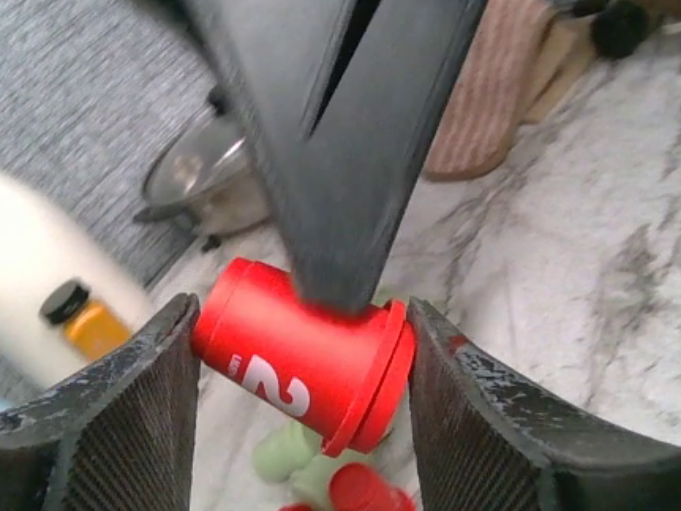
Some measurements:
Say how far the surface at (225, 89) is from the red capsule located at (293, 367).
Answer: approximately 58 mm
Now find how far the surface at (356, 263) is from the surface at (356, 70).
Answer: approximately 38 mm
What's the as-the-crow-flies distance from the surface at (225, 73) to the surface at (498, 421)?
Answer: approximately 84 mm
